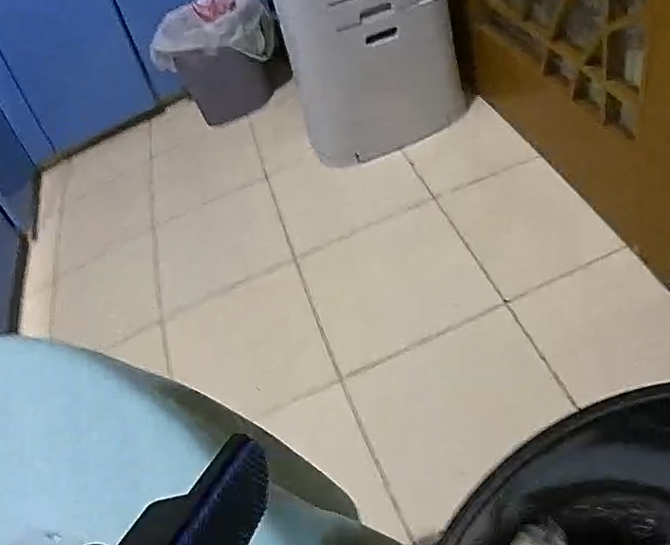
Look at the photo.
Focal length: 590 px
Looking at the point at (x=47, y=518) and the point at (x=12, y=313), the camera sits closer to the point at (x=47, y=518).
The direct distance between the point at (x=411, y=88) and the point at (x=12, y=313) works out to 1.05m.
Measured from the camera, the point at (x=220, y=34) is 1.34m away.
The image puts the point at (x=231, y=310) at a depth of 1.09m.
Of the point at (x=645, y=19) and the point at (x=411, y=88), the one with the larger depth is the point at (x=411, y=88).
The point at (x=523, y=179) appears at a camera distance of 1.09m.
